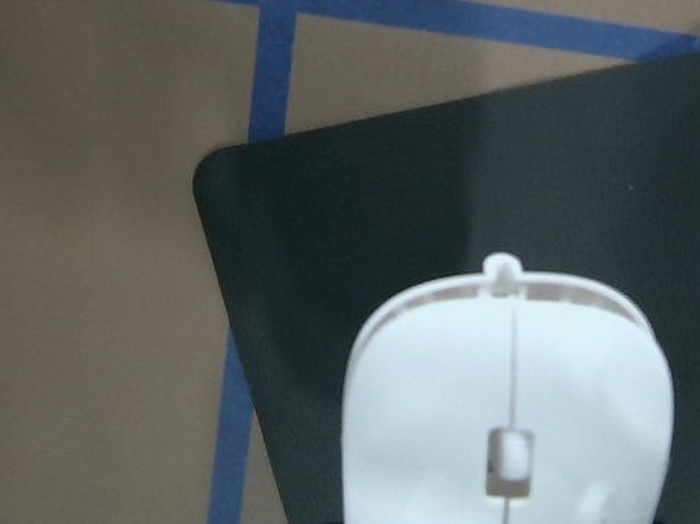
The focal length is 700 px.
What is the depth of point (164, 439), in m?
0.22
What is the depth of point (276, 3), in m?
0.19
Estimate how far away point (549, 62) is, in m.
0.21
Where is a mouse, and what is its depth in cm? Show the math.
Pixel: (508, 403)
Edges: (344, 393), (671, 393)
Apparent size = 671 − 344 = 327 px
Actual size ≈ 6.7 cm
Depth = focal length × actual size / apparent size = 700 × 6.7 / 327 = 14.3 cm
